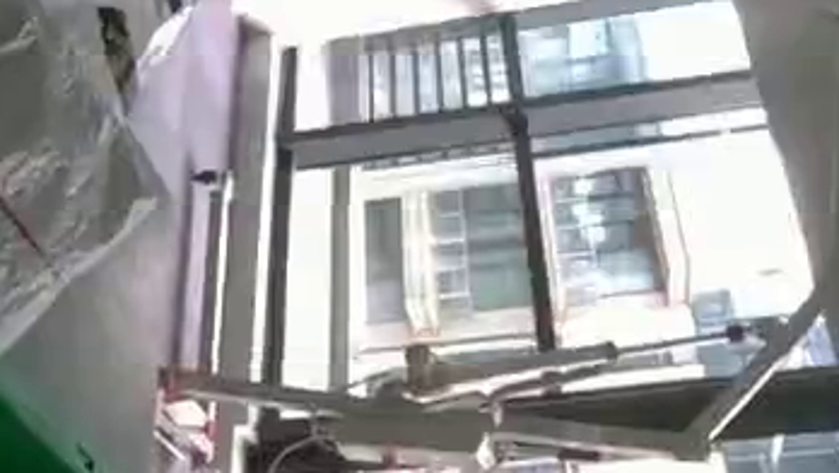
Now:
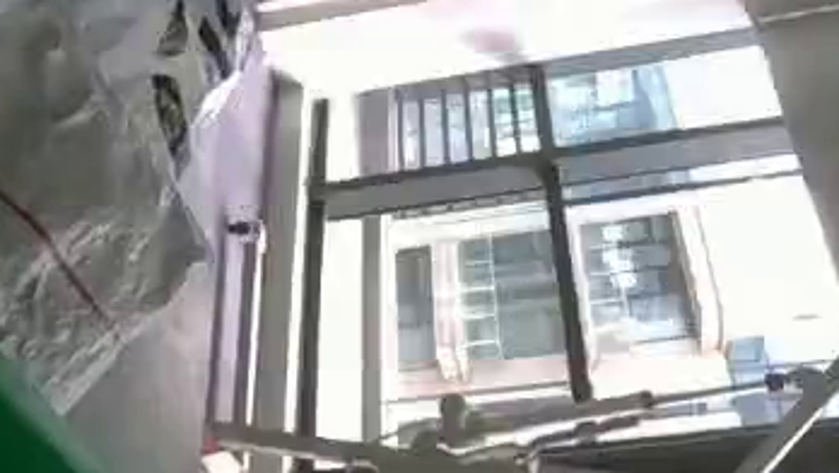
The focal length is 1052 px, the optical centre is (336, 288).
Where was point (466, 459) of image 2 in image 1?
[431, 408]
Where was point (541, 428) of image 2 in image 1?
[506, 378]
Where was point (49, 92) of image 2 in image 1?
out of view
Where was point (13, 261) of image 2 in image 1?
out of view
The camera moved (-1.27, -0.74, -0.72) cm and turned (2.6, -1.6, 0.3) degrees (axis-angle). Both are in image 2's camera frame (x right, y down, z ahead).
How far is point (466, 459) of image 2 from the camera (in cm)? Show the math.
Match in image 1: (431, 408)
Lens distortion: small
Without the rotation = (431, 408) rotated by (-2.6, 1.6, -0.3) degrees = (462, 456)
Parallax in x = 462 - 466 = -4 px, too small to triangulate
Depth by eye ~ 269.5 cm
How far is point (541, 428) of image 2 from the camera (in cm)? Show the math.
Match in image 1: (506, 378)
Lens distortion: small
Without the rotation = (506, 378) rotated by (-2.6, 1.6, -0.3) degrees = (538, 426)
Parallax in x = 538 - 541 = -3 px, too small to triangulate
Depth by eye ~ 279.1 cm
